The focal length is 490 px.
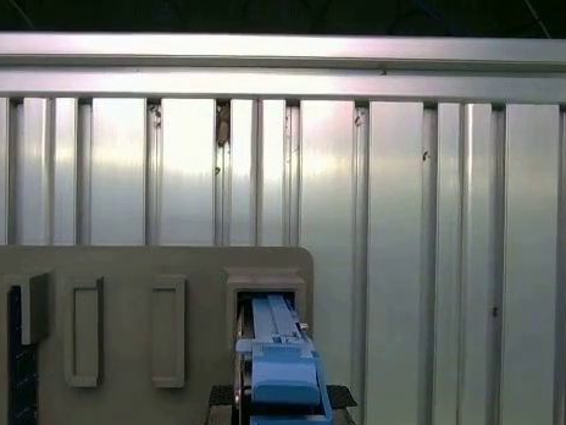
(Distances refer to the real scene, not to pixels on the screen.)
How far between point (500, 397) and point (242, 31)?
3.248ft

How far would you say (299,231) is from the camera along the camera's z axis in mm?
282

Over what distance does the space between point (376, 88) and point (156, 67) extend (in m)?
0.13

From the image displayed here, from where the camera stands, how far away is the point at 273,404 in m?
0.13

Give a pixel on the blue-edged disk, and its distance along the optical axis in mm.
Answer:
[273, 336], 161 mm

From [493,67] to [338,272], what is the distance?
0.15m

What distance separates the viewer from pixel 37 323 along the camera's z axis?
24.6 cm

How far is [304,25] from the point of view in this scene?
111.3 centimetres

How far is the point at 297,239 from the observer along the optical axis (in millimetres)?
283

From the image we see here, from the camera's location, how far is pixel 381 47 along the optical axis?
28.5cm

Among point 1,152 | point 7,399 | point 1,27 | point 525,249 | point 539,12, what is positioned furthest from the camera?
point 539,12

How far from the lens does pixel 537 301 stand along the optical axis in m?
0.29

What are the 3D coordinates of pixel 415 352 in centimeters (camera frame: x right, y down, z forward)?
(7.7, 8.2, 28.7)

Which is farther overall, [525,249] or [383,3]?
[383,3]

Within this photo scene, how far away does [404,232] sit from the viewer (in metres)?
0.29

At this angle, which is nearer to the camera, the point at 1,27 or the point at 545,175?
the point at 545,175

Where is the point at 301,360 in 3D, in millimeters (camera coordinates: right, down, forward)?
(5, 42, 136)

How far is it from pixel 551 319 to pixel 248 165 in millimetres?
200
